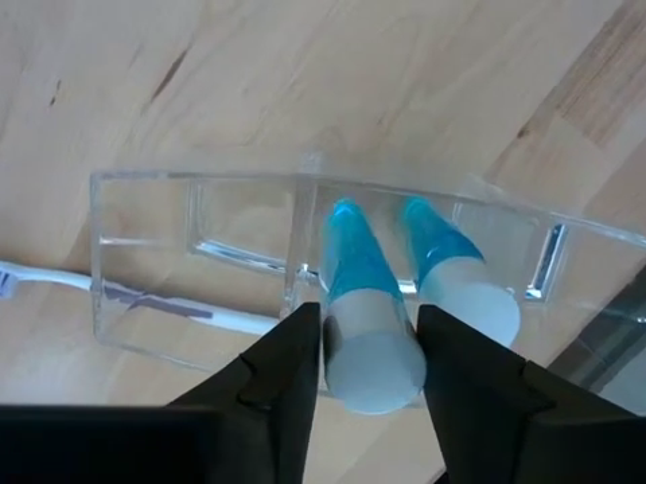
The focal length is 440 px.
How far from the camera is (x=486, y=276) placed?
11.2 centimetres

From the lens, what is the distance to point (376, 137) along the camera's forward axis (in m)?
0.190

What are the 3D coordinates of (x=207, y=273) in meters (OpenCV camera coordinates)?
(-0.055, 0.015, 0.210)

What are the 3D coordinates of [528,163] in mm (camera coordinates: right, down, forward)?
(91, -35, 192)

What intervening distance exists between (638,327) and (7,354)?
0.325 meters

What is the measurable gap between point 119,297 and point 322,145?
12.4 cm

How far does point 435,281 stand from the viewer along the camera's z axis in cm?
11.9

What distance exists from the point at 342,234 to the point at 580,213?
122 mm

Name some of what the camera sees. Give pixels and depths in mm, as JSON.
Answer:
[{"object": "small holder", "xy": [229, 221], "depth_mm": 202}, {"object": "white toothbrush", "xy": [62, 277], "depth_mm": 209}]

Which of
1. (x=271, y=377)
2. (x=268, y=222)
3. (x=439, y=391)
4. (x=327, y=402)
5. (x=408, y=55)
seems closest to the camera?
(x=271, y=377)

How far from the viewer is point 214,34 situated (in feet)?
0.586

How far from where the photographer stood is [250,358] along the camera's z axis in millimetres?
74

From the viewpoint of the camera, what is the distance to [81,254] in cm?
20.9

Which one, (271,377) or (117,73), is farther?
(117,73)

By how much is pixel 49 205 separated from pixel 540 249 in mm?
231

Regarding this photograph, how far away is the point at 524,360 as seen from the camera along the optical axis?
0.243ft

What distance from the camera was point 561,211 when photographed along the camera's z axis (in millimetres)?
198

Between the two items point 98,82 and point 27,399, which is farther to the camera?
point 27,399
